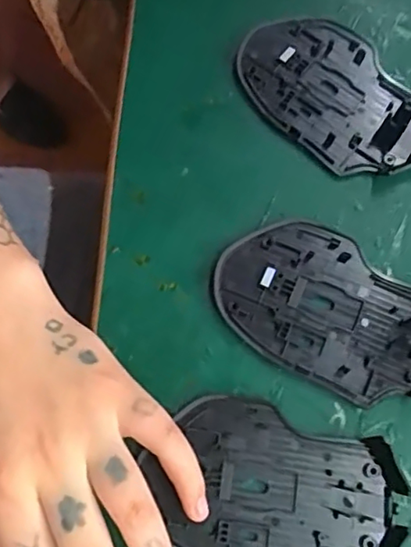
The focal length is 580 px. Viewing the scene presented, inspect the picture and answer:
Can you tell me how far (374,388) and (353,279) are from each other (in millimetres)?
54

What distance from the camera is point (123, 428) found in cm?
24.6

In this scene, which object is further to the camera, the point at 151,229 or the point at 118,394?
the point at 151,229

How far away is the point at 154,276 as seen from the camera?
291 mm

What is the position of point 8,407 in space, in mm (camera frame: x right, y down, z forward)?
(-83, 57, 239)

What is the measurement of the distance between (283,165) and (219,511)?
6.96 inches

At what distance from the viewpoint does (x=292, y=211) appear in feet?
0.997

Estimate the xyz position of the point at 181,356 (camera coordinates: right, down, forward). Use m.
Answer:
(-0.012, 0.040, 0.280)

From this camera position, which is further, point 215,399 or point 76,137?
point 76,137

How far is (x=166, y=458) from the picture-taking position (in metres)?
0.245

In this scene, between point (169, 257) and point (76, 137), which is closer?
point (169, 257)

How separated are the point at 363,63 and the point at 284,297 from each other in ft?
0.478

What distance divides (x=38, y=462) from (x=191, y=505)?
0.221 feet

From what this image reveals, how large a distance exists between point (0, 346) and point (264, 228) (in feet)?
0.464

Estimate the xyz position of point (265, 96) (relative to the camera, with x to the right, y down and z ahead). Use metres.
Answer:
(0.033, -0.098, 0.322)

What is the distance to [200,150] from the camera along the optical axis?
317 mm

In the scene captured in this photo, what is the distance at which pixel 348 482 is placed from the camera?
0.265 metres

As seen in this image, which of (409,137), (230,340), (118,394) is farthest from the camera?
(409,137)

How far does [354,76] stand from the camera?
32.8cm

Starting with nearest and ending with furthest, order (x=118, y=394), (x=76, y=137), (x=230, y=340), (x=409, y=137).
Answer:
(x=118, y=394) → (x=230, y=340) → (x=409, y=137) → (x=76, y=137)

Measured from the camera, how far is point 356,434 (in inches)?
10.72

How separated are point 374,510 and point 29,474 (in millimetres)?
152

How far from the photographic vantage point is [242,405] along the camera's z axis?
0.274 m
